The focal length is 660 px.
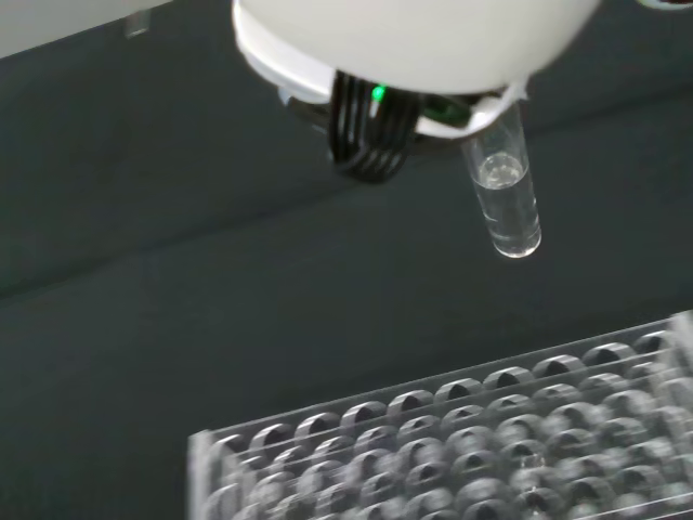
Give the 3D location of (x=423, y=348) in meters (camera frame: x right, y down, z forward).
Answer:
(0.047, 0.056, 0.421)

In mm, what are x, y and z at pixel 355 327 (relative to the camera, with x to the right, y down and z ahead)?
(4, 45, 440)

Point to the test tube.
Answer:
(501, 196)

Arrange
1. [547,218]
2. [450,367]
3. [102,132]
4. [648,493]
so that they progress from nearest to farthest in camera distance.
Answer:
1. [648,493]
2. [450,367]
3. [547,218]
4. [102,132]

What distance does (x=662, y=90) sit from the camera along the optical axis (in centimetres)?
49.0

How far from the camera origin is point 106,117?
0.630m

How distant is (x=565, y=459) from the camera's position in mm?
351

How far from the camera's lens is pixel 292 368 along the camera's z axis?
17.09 inches

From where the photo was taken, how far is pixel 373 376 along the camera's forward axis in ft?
1.373

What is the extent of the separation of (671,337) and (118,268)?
39.0cm

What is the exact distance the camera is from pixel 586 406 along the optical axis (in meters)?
0.354

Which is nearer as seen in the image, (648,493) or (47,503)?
(648,493)

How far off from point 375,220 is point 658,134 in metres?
0.207

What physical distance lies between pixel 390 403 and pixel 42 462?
0.247 meters

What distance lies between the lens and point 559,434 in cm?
35.5

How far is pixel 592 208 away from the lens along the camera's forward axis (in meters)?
0.449

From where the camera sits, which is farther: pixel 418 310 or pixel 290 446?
pixel 418 310

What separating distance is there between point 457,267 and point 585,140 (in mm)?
138
